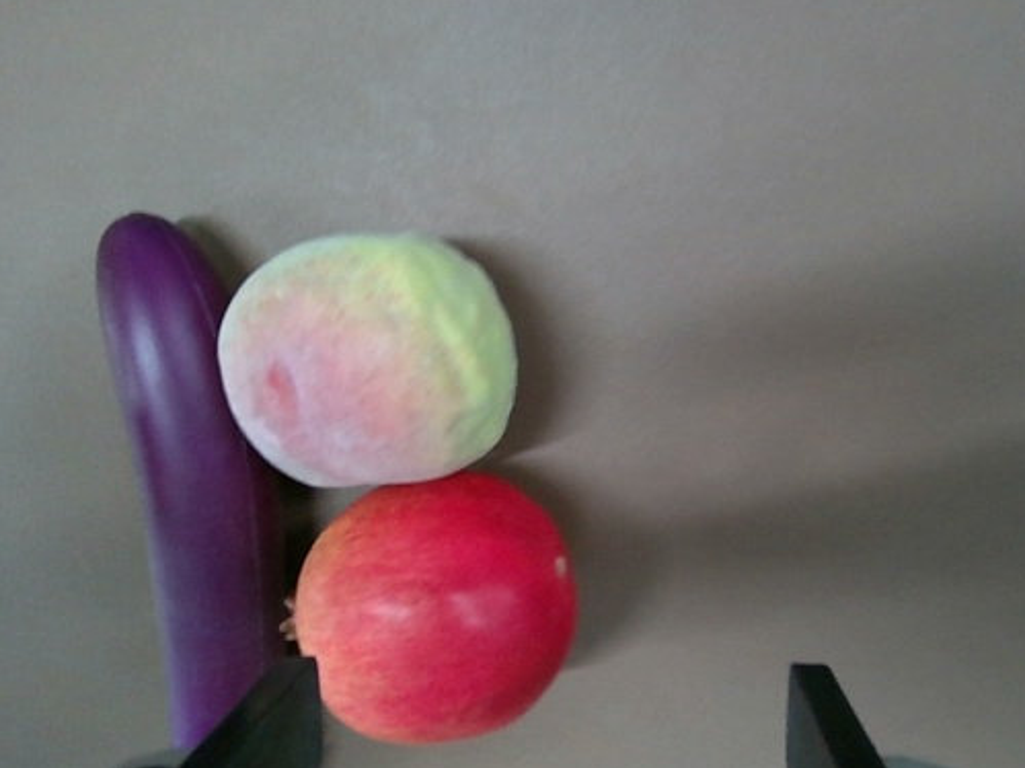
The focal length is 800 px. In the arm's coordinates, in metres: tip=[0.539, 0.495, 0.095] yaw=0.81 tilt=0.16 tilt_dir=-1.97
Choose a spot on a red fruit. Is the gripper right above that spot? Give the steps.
Red fruit: pixel (436, 592)
Going straight down, the gripper lands at: (622, 519)
Gap right in the picture ≈ -0.040 m
Gap up in the picture ≈ 0.001 m
Picture right, in the arm's axes = (cos(yaw), sin(yaw)) = (cos(0.81), sin(0.81)) = (0.689, 0.724)
Picture up, in the arm's axes = (-sin(yaw), cos(yaw)) = (-0.724, 0.689)
Move = gap right × picture right + gap up × picture up = -0.040 × (0.689, 0.724) + 0.001 × (-0.724, 0.689) = (-0.028, -0.028) m
Target = tip + move = (0.539, 0.495) + (-0.028, -0.028) = (0.511, 0.467) m
Distance to move = √((-0.028)² + (-0.028)²) = 0.040 m
Lined up (within 0.02 m)? 0.040 ≥ 0.02, so no
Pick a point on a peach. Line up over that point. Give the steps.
Peach: pixel (368, 354)
Going straight down, the gripper lands at: (622, 519)
Gap right in the picture ≈ -0.053 m
Gap up in the picture ≈ 0.063 m
Picture right, in the arm's axes = (cos(yaw), sin(yaw)) = (cos(0.81), sin(0.81)) = (0.689, 0.724)
Picture up, in the arm's axes = (-sin(yaw), cos(yaw)) = (-0.724, 0.689)
Move = gap right × picture right + gap up × picture up = -0.053 × (0.689, 0.724) + 0.063 × (-0.724, 0.689) = (-0.082, 0.005) m
Target = tip + move = (0.539, 0.495) + (-0.082, 0.005) = (0.457, 0.500) m
Distance to move = √((-0.082)² + 0.005²) = 0.082 m
Lined up already (within 0.02 m)? 0.082 ≥ 0.02, so no
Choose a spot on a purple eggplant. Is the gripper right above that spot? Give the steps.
Purple eggplant: pixel (208, 487)
Going straight down, the gripper lands at: (622, 519)
Gap right in the picture ≈ -0.123 m
Gap up in the picture ≈ 0.018 m
Picture right, in the arm's axes = (cos(yaw), sin(yaw)) = (cos(0.81), sin(0.81)) = (0.689, 0.724)
Picture up, in the arm's axes = (-sin(yaw), cos(yaw)) = (-0.724, 0.689)
Move = gap right × picture right + gap up × picture up = -0.123 × (0.689, 0.724) + 0.018 × (-0.724, 0.689) = (-0.098, -0.077) m
Target = tip + move = (0.539, 0.495) + (-0.098, -0.077) = (0.441, 0.418) m
Distance to move = √((-0.098)² + (-0.077)²) = 0.125 m
Lined up (within 0.02 m)? 0.125 ≥ 0.02, so no
